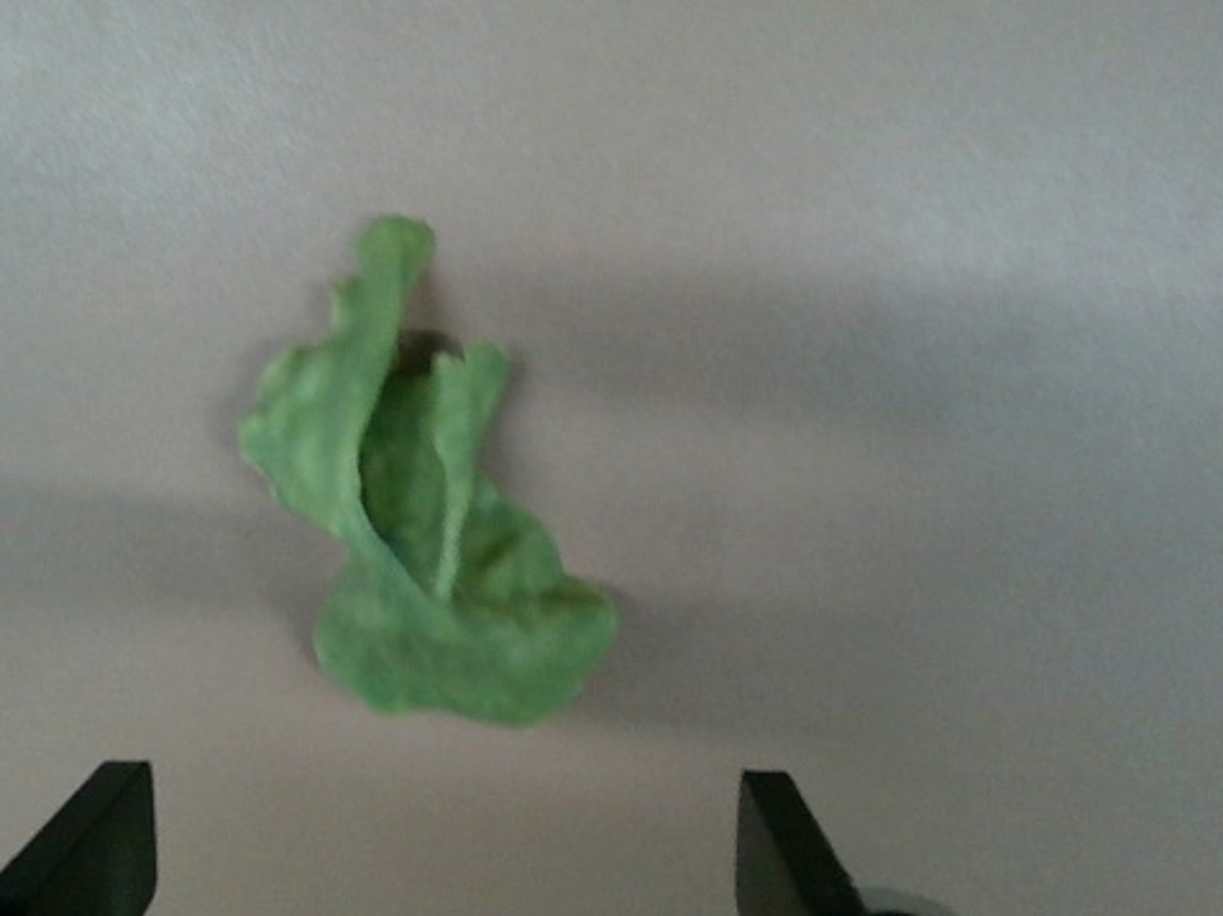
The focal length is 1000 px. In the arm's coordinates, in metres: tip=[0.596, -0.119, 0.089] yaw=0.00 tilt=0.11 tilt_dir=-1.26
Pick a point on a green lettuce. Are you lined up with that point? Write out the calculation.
Green lettuce: at (454, 612)
Going straight down, the gripper lands at: (455, 662)
Error right in the image ≈ 0.000 m
Error up in the image ≈ 0.013 m
Image right, in the arm's axes = (cos(yaw), sin(yaw)) = (cos(0.00), sin(0.00)) = (1.000, 0.000)
Image up, in the arm's axes = (-sin(yaw), cos(yaw)) = (0.000, 1.000)
Move = error right × image right + error up × image up = 0.000 × (1.000, 0.000) + 0.013 × (0.000, 1.000) = (0.000, 0.013) m
Goal = tip + move = (0.596, -0.119) + (0.000, 0.013) = (0.596, -0.106) m
Length of the move = √(0.000² + 0.013²) = 0.013 m
Lined up (within 0.02 m)? 0.013 < 0.02, so yes
